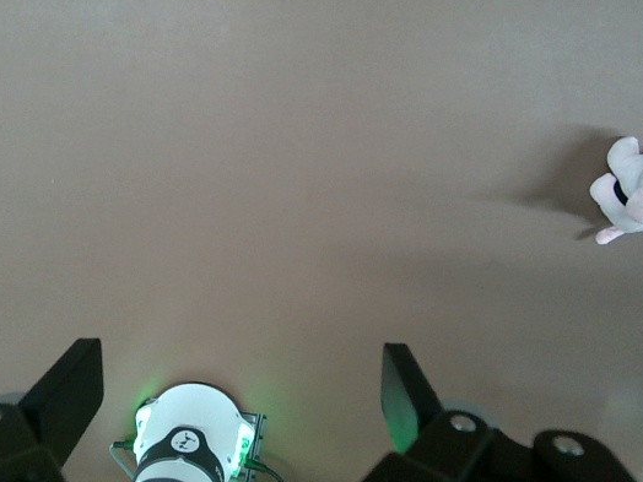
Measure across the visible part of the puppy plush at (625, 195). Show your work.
Real size: about 12.0 cm
Endpoints: (625, 137), (625, 233)
Size in the image = 233 - 137 = 96 px
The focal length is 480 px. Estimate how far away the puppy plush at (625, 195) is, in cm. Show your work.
Distance = focal length * real size / size in the image = 480 * 12.0 / 96 = 60.0 cm
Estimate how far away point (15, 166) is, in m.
0.642
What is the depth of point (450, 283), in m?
0.651
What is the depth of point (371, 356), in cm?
68.0
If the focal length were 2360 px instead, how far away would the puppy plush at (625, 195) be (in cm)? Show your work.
Distance = focal length * real size / size in the image = 2360 * 12.0 / 96 = 295.0 cm
